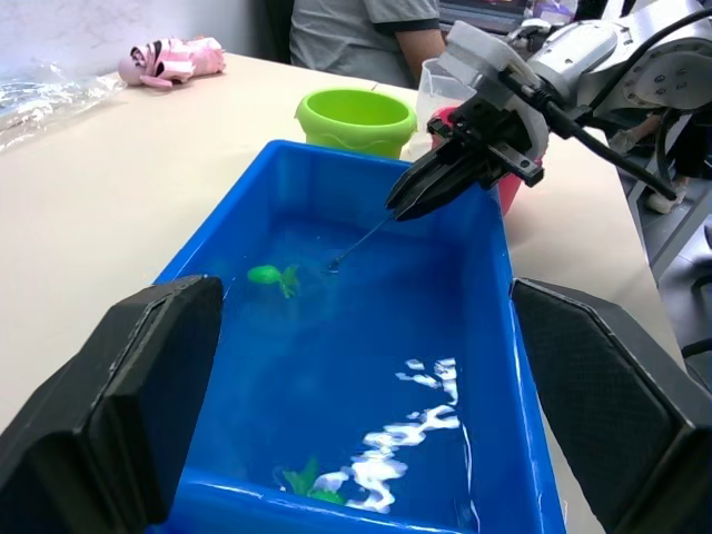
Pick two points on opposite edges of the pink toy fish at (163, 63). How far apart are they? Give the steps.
Physical size ≈ 15.8 cm
Edges: (119, 65), (223, 62)
Size in pixels = √((223 - 119)² + (65 - 62)²) = 104 px
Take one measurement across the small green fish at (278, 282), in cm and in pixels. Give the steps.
Physical size ≈ 3.3 cm
Edges: (253, 282), (298, 282)
Size in pixels = 298 - 253 = 45 px
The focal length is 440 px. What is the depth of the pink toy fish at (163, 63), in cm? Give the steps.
Depth = focal length × physical size / size in pixels = 440 × 15.8 / 104 = 66.8 cm
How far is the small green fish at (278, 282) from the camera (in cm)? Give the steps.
Depth = focal length × physical size / size in pixels = 440 × 3.3 / 45 = 32.3 cm
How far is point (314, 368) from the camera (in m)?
0.27
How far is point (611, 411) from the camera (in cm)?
6.4
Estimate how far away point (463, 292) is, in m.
0.33
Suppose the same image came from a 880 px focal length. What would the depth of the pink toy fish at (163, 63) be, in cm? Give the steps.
Depth = focal length × physical size / size in pixels = 880 × 15.8 / 104 = 133.7 cm
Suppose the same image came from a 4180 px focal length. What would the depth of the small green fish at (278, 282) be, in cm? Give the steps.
Depth = focal length × physical size / size in pixels = 4180 × 3.3 / 45 = 306.5 cm
